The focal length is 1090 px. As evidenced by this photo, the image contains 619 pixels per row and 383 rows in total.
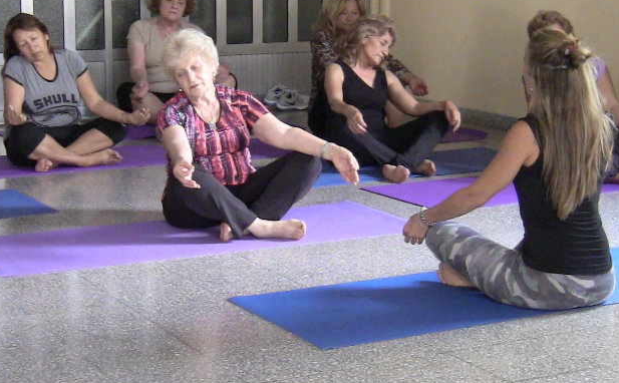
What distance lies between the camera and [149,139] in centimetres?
683

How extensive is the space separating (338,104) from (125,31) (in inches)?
108

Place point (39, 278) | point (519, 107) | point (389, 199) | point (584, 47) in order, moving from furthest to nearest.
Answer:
1. point (519, 107)
2. point (389, 199)
3. point (39, 278)
4. point (584, 47)

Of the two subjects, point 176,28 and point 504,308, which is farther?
point 176,28

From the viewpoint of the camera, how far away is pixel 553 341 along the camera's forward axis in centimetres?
316

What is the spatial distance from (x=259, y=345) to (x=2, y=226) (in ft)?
6.07

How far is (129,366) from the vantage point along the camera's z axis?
2.92 metres

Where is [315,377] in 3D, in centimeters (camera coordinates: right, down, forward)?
(2, 49, 286)

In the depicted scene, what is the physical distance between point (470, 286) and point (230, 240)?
1.09 metres

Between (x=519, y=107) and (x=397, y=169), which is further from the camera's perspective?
(x=519, y=107)

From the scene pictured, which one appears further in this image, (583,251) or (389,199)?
(389,199)

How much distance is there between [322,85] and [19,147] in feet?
5.65

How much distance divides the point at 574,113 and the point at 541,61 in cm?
18

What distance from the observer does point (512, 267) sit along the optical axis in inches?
133

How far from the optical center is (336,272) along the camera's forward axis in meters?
3.86

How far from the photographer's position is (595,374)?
2.91 metres

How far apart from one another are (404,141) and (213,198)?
1934 millimetres

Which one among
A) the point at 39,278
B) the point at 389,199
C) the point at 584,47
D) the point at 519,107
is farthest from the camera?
the point at 519,107

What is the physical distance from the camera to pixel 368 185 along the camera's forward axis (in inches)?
214

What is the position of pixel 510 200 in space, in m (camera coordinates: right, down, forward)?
(0.95, 0.04, 5.15)

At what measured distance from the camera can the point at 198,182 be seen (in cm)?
414

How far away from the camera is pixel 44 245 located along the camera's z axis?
4211mm

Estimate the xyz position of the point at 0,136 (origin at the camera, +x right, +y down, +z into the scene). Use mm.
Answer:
(-1947, -345, 6887)
